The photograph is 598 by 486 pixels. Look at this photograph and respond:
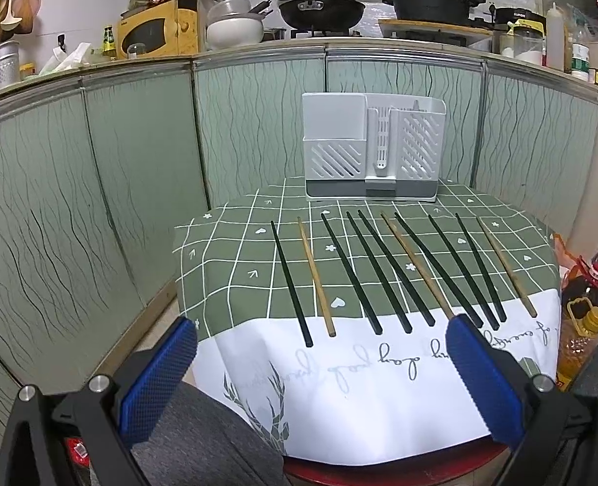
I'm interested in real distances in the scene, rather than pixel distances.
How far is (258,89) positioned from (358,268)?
0.715 m

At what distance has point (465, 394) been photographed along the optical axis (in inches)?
7.86

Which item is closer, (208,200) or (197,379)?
(197,379)

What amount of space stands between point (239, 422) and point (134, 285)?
0.716 m

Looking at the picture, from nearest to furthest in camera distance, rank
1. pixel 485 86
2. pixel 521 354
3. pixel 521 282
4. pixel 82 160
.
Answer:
pixel 521 354 < pixel 521 282 < pixel 82 160 < pixel 485 86

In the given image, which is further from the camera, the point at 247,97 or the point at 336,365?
the point at 247,97

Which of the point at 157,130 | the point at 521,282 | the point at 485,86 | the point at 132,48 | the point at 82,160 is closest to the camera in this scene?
the point at 521,282

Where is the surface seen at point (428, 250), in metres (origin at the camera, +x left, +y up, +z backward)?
(-0.172, -0.010, -0.376)

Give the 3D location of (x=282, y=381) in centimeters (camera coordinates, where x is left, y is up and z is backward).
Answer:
(1.7, -12.4, -25.2)

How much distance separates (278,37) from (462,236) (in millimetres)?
1176

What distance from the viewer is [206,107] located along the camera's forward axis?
0.908 meters

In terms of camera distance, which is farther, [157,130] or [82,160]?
[157,130]

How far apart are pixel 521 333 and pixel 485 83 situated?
0.704m

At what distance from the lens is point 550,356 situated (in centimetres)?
21.4

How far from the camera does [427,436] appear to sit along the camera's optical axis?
7.13 inches

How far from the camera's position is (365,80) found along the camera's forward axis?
736mm

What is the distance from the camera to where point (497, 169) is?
28.59 inches

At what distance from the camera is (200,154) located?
100.8cm

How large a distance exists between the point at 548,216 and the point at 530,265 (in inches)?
25.02

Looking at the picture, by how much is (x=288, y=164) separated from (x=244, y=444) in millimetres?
855

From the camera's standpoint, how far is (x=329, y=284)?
0.338 metres

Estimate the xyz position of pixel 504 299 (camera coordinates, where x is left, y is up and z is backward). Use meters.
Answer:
(-0.240, -0.069, -0.291)

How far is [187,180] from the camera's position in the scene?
0.968 meters
